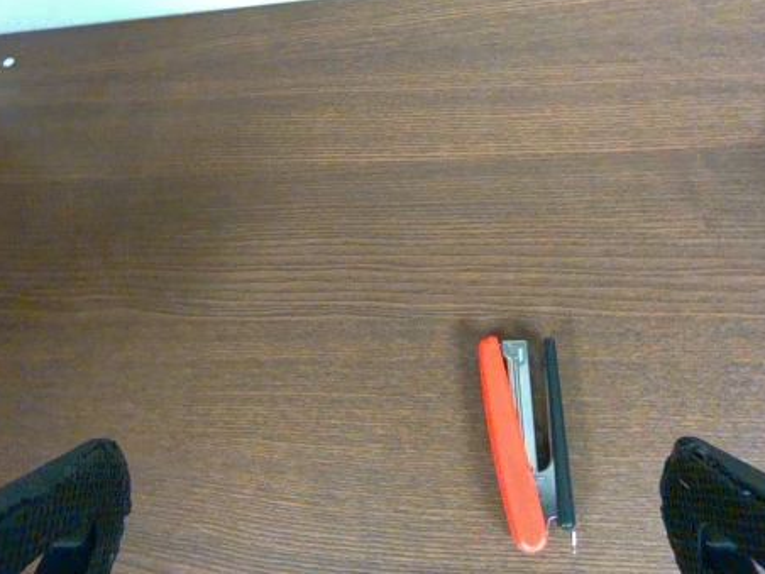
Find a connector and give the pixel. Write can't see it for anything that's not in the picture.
can't see it

